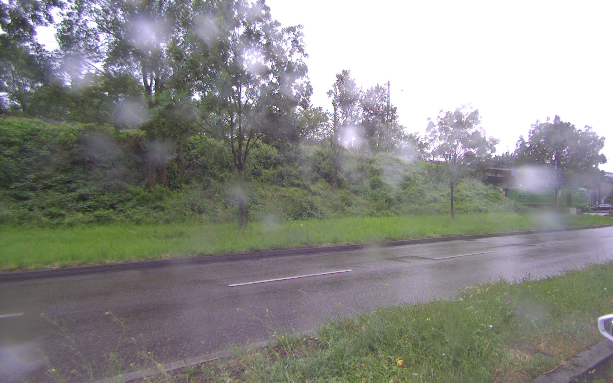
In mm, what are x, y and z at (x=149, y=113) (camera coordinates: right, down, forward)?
(-5530, -2666, 10883)

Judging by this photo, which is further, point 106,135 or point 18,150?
point 106,135

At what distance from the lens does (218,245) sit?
9.52m

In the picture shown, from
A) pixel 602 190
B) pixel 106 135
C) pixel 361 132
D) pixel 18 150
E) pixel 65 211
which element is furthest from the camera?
pixel 602 190

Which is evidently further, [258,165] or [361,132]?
[361,132]

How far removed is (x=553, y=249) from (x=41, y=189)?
21028 millimetres

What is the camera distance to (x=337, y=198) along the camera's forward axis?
2029cm

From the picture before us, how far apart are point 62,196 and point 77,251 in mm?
8251

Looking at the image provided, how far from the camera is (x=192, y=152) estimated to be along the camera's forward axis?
2117 centimetres

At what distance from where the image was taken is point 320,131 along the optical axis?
6031cm

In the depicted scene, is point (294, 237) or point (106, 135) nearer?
point (294, 237)

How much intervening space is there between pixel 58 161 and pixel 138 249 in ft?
37.6

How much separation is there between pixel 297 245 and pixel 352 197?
1316 centimetres

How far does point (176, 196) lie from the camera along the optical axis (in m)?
16.7

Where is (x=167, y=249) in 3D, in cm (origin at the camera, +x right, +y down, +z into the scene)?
(-403, 152, 895)

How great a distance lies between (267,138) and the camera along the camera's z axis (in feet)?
47.3

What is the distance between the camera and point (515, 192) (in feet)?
154

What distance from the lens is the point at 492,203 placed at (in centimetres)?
2928

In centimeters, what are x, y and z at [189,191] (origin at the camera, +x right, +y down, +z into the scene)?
(-659, -12, 1741)

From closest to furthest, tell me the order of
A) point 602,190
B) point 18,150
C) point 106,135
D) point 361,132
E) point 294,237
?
point 294,237
point 18,150
point 106,135
point 361,132
point 602,190

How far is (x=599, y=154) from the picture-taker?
25.3 metres

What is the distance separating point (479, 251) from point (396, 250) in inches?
143

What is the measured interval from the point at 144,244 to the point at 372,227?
8.76 m
